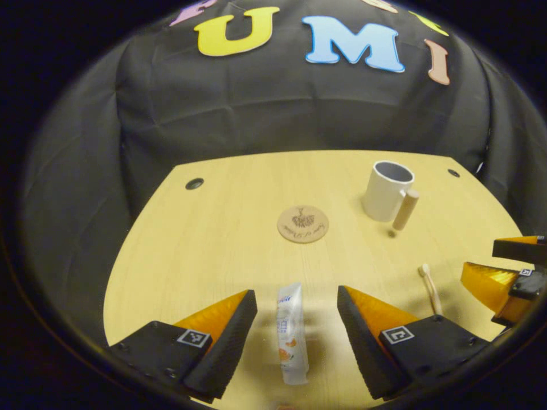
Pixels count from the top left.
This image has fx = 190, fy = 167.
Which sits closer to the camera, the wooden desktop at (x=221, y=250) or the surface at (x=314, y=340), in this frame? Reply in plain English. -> Of the two, the wooden desktop at (x=221, y=250) and the surface at (x=314, y=340), the one nearest the camera is the surface at (x=314, y=340).
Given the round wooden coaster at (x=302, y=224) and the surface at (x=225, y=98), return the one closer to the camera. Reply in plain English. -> The nearer to the camera, of the round wooden coaster at (x=302, y=224) and the surface at (x=225, y=98), is the round wooden coaster at (x=302, y=224).
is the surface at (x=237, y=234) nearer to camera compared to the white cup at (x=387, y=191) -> no
